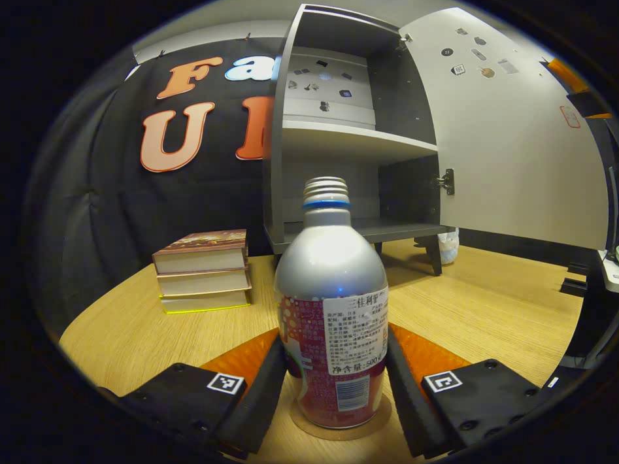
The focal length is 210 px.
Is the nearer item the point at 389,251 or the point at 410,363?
the point at 410,363

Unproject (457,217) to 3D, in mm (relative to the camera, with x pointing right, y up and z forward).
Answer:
(293, 34, 337)

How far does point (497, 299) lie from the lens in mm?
230

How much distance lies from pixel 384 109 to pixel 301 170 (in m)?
0.38

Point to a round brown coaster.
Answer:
(342,434)

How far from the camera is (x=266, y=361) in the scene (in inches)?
3.60

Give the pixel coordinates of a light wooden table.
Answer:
(132,329)

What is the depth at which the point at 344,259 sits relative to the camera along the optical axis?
9.4 cm

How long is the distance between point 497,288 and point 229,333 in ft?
1.60

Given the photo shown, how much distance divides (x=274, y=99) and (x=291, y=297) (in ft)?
1.11

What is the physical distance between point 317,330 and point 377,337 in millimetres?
32

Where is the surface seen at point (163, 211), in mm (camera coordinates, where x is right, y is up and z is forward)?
(-562, 87, 643)

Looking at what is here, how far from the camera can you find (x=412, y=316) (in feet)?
0.86

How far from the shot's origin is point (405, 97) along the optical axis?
431 mm

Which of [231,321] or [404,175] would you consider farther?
[404,175]

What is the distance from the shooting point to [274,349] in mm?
106

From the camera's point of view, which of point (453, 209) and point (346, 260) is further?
point (453, 209)

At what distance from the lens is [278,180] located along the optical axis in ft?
0.95

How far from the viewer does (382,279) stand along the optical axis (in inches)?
3.80
